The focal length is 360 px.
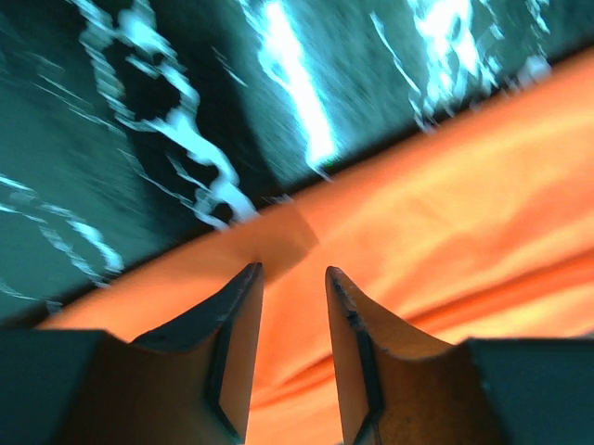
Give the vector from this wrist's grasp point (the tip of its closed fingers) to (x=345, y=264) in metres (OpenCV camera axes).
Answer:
(0.025, -0.001, 0.025)

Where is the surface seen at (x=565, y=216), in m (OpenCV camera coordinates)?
(0.143, -0.005, 0.192)

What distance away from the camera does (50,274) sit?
0.448 feet

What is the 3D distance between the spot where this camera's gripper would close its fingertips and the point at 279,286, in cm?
2.2

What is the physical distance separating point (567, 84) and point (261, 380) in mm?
197

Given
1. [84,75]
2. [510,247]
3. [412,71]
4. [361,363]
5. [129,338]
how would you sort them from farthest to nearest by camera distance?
[510,247]
[129,338]
[412,71]
[84,75]
[361,363]

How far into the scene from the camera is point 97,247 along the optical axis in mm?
135

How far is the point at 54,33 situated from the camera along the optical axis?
0.095 metres

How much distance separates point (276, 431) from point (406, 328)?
177 millimetres

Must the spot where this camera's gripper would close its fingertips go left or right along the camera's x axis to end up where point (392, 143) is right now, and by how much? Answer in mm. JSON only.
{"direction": "right", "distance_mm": 39}

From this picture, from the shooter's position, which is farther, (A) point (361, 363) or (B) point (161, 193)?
(B) point (161, 193)

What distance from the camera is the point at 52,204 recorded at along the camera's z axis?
0.398 feet

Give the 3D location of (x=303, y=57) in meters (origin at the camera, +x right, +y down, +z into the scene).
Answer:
(0.002, -0.055, 0.116)

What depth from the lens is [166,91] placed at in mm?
111

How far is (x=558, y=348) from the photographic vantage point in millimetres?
33

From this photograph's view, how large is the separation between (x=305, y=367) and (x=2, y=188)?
0.156 meters

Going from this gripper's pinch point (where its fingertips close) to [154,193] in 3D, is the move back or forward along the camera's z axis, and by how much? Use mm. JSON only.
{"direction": "back", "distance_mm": 20}

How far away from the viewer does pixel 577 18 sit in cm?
13.5

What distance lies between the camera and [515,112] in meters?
0.148

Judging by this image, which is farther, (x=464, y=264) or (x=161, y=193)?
(x=464, y=264)

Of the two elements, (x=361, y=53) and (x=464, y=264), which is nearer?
(x=361, y=53)

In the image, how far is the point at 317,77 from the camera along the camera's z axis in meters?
0.121

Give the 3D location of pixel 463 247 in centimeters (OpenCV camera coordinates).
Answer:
(8.8, 1.2, 19.1)

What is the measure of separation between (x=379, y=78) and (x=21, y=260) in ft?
0.474

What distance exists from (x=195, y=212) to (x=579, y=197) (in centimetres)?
19.6

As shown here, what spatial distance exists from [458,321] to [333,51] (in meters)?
0.181

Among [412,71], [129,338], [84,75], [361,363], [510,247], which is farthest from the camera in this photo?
[510,247]
